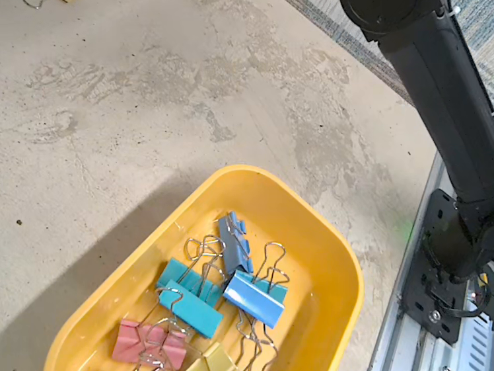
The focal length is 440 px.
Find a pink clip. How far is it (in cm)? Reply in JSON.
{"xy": [140, 338], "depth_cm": 32.3}
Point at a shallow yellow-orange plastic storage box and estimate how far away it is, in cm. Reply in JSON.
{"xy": [312, 332], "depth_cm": 39.1}
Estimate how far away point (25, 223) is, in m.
0.351
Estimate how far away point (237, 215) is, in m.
0.433
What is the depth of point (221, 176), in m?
0.382
